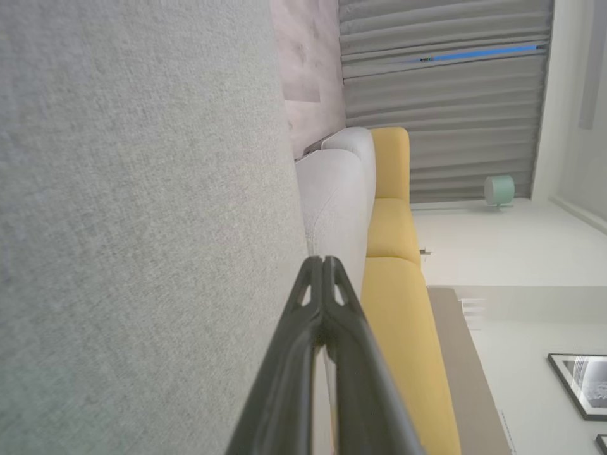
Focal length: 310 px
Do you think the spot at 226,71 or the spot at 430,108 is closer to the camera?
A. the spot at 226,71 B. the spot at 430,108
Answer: A
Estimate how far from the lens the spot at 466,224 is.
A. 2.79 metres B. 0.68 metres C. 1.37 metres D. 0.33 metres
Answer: A
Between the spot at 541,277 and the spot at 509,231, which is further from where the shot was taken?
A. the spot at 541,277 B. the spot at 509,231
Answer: B
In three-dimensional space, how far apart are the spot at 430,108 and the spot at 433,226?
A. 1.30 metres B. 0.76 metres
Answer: A
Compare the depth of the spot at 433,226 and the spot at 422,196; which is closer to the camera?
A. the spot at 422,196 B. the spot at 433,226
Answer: B
